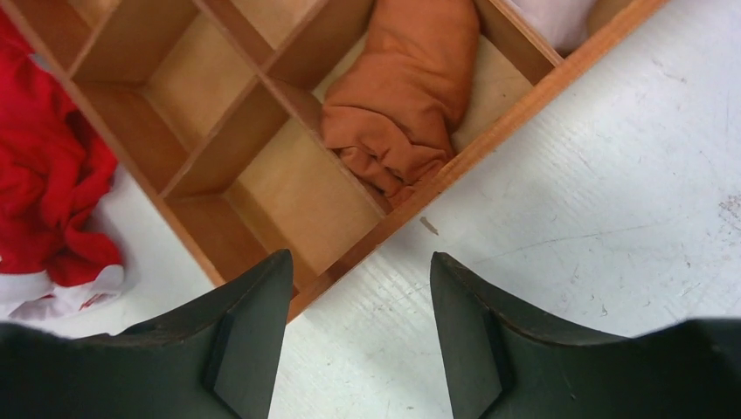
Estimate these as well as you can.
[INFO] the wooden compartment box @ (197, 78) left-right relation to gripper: left
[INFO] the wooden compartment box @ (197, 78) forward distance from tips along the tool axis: 11.8 centimetres
